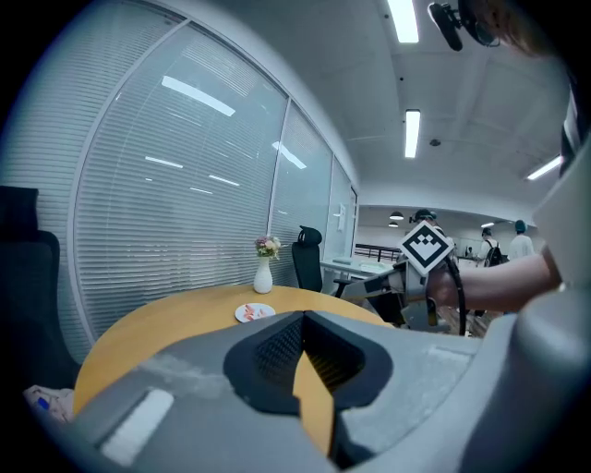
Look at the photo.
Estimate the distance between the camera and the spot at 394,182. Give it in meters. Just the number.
3.06

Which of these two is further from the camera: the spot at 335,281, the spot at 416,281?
spot at 335,281

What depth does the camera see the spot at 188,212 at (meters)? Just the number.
0.58

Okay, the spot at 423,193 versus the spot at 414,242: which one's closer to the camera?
spot at 414,242

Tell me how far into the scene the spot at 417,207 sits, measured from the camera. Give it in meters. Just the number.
2.74

